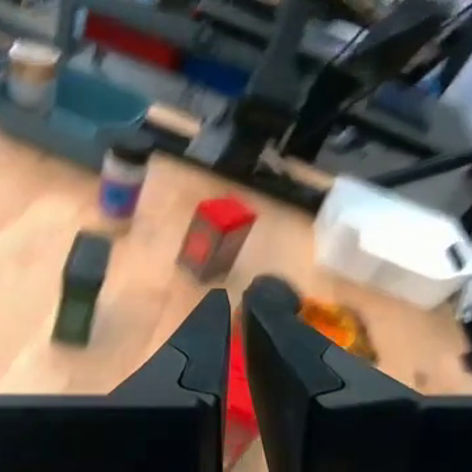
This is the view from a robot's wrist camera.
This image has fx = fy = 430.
> Which side of the fingers is the black lid seen at (131, 148) on, and how far over?
Left: 7.3 cm.
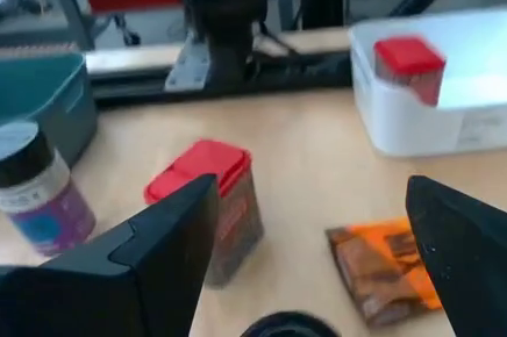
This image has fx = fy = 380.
> Which side of the fingers is the white bin seen at (481, 42) on, and how far over?
Right: 21.1 cm.
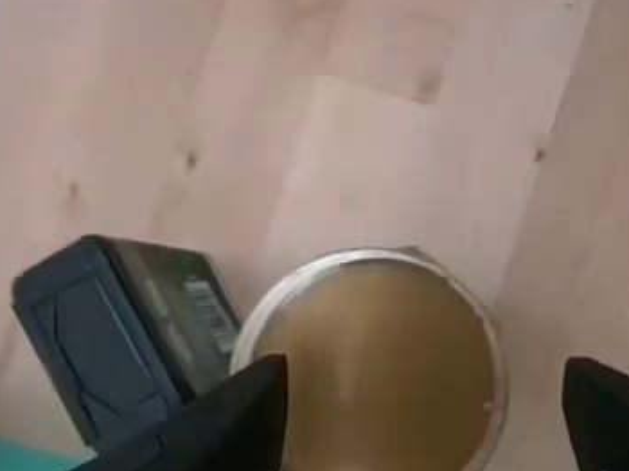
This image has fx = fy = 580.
> Which side of the fingers is the tan round cylinder seen at (378, 335) on, and how far over?
Left: 0.9 cm.
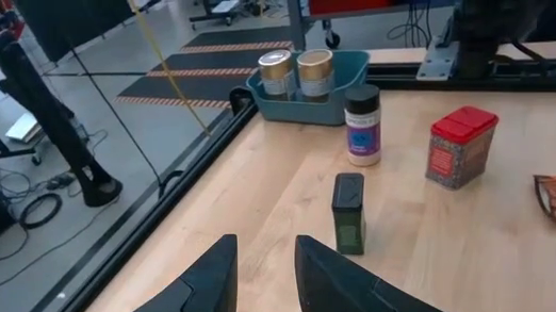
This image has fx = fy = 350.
> Which side of the fingers is the brown spice packet seen at (553, 185) on, and how far over?
Right: 34.7 cm.
